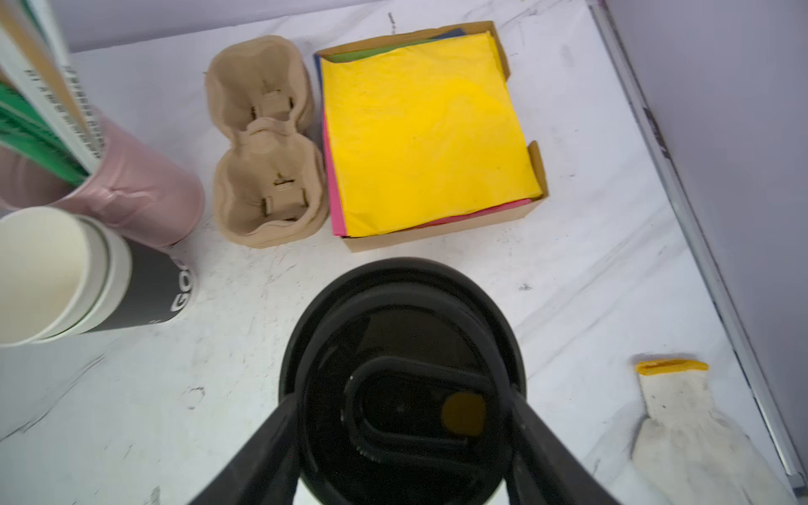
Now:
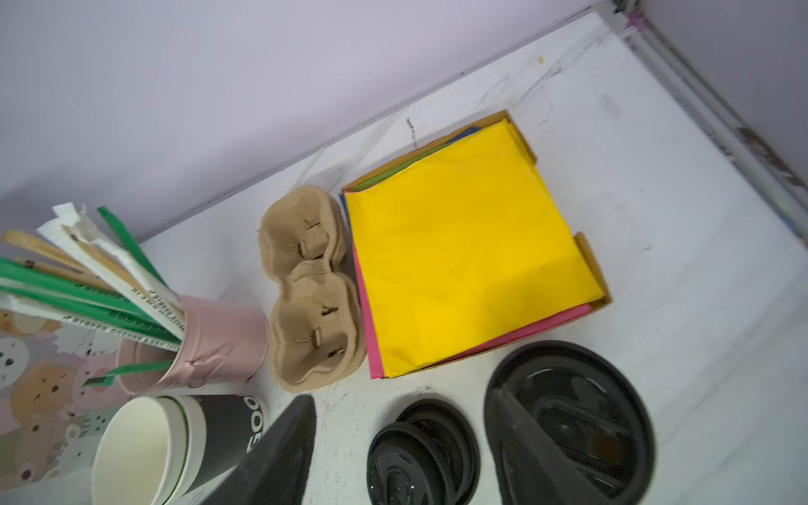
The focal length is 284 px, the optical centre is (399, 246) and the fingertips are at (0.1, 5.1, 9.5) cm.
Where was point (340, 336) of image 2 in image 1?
[294, 206]
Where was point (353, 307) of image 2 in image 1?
[318, 171]
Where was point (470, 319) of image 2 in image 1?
[433, 198]
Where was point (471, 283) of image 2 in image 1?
[437, 168]
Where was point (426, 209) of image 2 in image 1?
[404, 95]
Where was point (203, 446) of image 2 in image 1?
[125, 282]
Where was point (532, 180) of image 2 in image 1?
[502, 92]
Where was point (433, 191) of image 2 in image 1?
[413, 80]
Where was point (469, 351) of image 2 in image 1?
[428, 223]
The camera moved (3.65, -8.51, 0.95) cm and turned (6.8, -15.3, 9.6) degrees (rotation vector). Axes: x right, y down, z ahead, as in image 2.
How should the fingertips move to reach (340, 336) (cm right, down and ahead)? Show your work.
Match in image 1: (294, 206)
Lens distortion: small, but non-square pixels can throw off triangulation
Depth by eye: about 32.3 cm
Right of the camera: about -6.7 cm
Down from the camera: about 9.5 cm
Offset = (right, down, depth) - fingertips = (-6.7, 9.5, 32.3) - (0.1, 5.1, 9.5) = (-6.8, 4.4, 22.8) cm
Between the fingers? no
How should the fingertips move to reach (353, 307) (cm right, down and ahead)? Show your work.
Match in image 1: (318, 171)
Lens distortion: small, but non-square pixels can throw off triangulation
Depth by eye: about 29.2 cm
Right of the camera: about -4.7 cm
Down from the camera: about 5.8 cm
Offset = (right, down, depth) - fingertips = (-4.7, 5.8, 29.2) - (0.1, 5.1, 9.5) = (-4.8, 0.7, 19.7) cm
Between the fingers? no
